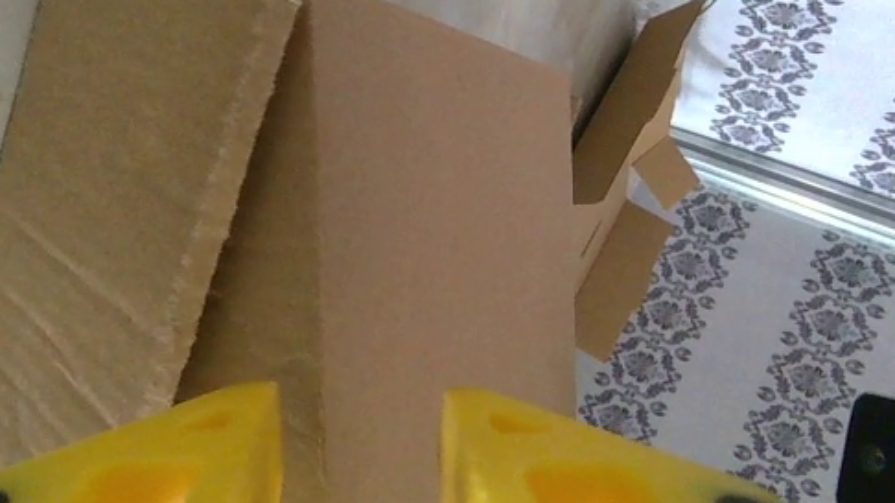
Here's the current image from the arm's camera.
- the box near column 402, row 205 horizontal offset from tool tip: Right by 7 millimetres.
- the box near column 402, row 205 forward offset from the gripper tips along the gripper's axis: 37 millimetres.
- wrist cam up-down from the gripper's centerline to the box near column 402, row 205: Up by 11 millimetres.
